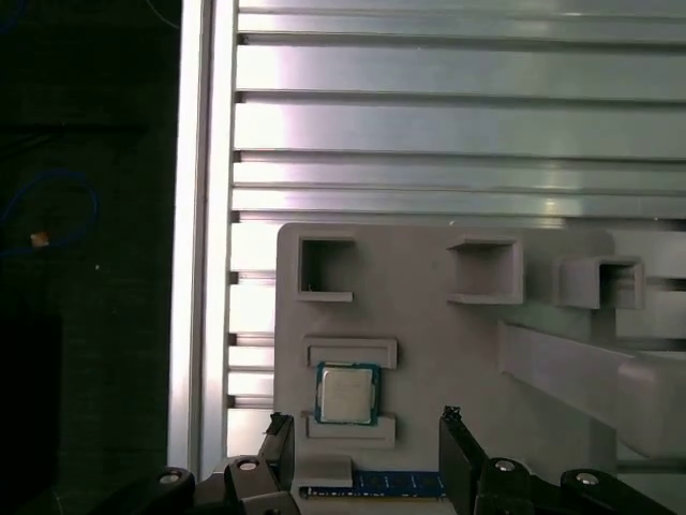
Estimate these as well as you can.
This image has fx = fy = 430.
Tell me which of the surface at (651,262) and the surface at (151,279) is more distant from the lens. The surface at (151,279)
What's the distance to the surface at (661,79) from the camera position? 11.2 in
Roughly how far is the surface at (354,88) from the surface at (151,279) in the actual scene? 39.7 in
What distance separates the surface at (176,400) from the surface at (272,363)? 2.6 in
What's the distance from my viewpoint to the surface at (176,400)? 10.7 in
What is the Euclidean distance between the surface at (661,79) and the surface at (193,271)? 13.3 in
